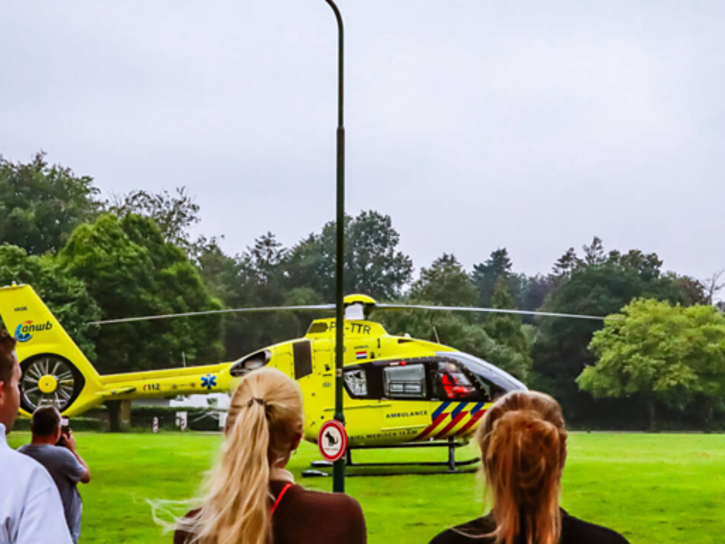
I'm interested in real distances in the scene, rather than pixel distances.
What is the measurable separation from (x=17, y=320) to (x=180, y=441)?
33.5 ft

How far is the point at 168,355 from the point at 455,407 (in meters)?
43.6

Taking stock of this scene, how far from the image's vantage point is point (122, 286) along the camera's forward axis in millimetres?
67205

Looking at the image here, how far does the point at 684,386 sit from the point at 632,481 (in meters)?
54.5

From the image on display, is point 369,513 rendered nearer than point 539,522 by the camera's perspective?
No

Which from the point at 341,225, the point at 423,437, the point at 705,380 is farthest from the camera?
the point at 705,380

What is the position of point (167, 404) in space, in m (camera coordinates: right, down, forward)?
(-12.11, 8.28, 73.00)

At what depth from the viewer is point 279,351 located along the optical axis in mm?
26943

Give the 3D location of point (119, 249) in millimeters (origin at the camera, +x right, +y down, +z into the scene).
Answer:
(-13945, -1273, 67778)

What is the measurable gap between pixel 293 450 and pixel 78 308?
61821 millimetres

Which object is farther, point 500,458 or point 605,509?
point 605,509

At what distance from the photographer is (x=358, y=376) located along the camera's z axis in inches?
1037

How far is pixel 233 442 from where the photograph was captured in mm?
3006

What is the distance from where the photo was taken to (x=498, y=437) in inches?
113

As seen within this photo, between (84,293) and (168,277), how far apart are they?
6820mm

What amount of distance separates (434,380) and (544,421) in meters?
23.2

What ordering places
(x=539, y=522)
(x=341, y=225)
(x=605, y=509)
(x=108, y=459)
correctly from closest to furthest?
1. (x=539, y=522)
2. (x=341, y=225)
3. (x=605, y=509)
4. (x=108, y=459)

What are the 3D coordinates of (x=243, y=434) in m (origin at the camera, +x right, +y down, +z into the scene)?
(-0.30, 0.42, 3.00)

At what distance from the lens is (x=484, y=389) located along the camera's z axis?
2627cm

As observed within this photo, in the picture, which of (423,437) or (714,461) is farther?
(714,461)

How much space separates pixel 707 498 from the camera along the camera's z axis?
22803mm

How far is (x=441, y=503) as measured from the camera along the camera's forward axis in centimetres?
2118

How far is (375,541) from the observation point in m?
17.0
